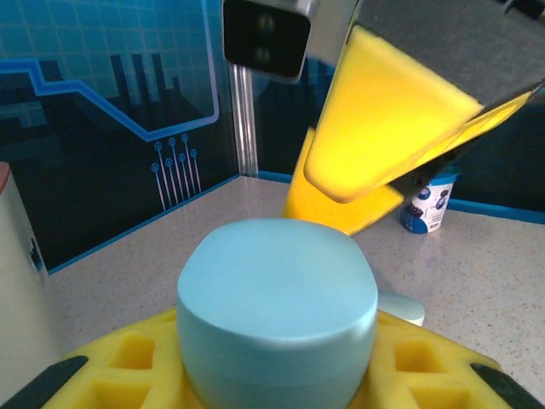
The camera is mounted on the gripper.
What distance is the surface at (x=109, y=194) from the camera at in millimetres? Digits only. Answer: 592
What distance is the case at pixel (x=277, y=307) from the camera at in millimetres? Digits only. Answer: 54
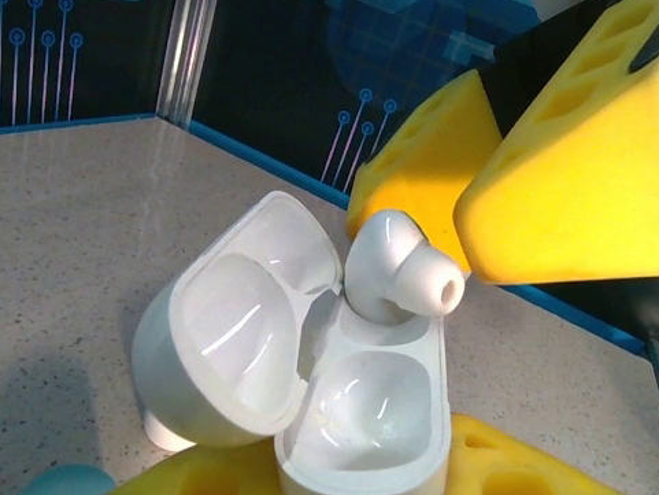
What distance is the charging case at pixel (x=239, y=337) from the camera at in millimetres? Digits only. Answer: 68
What distance is the surface at (x=537, y=78) from the camera at in millimetres? Digits only. Answer: 146
